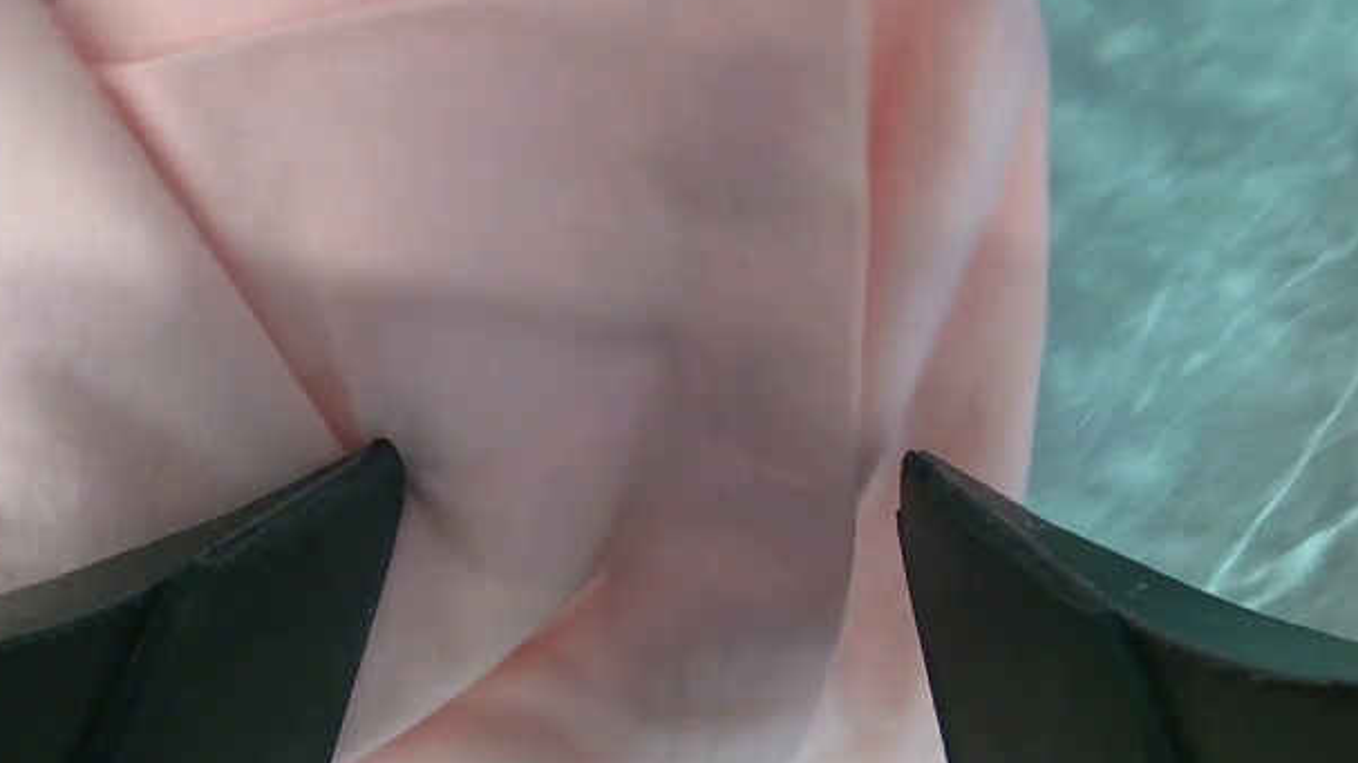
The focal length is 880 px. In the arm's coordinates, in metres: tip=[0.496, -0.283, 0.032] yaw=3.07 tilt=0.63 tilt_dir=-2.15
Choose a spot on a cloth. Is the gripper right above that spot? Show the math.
Cloth: pixel (589, 162)
Spot straight below the gripper: (632, 450)
Gap right in the image ≈ -0.007 m
Gap up in the image ≈ 0.050 m
Image right, in the arm's axes = (cos(yaw), sin(yaw)) = (cos(3.07), sin(3.07)) = (-0.997, 0.072)
Image up, in the arm's axes = (-sin(yaw), cos(yaw)) = (-0.072, -0.997)
Move = gap right × image right + gap up × image up = -0.007 × (-0.997, 0.072) + 0.050 × (-0.072, -0.997) = (0.003, -0.050) m
New position = tip + move = (0.496, -0.283) + (0.003, -0.050) = (0.499, -0.333) m
Distance to move = √(0.003² + (-0.050)²) = 0.050 m
Lined up (within 0.02 m)? 0.050 ≥ 0.02, so no
